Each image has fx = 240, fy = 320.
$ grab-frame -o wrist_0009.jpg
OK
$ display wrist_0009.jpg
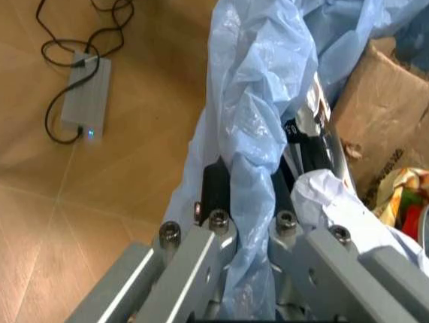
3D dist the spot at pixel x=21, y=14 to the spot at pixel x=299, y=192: 1276 millimeters
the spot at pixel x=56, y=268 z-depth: 724 millimeters
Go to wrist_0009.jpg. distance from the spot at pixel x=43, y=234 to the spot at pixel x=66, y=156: 210 millimeters
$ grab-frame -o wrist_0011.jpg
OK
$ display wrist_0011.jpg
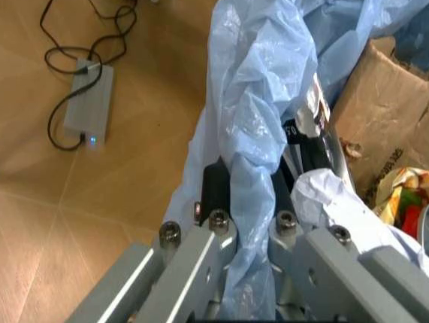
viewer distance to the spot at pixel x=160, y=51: 1213 millimeters
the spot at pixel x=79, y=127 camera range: 886 millimeters
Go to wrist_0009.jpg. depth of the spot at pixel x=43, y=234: 741 millimeters
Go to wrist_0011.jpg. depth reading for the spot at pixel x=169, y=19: 1326 millimeters
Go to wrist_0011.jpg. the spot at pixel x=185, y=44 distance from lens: 1301 millimeters
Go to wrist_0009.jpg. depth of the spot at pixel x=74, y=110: 892 millimeters
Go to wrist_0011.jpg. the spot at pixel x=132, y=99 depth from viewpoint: 1047 millimeters
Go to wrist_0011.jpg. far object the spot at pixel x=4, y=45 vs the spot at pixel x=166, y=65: the spot at pixel x=166, y=65
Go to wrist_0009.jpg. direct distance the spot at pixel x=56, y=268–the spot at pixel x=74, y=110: 414 millimeters
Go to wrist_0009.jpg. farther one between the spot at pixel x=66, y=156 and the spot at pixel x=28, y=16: the spot at pixel x=28, y=16
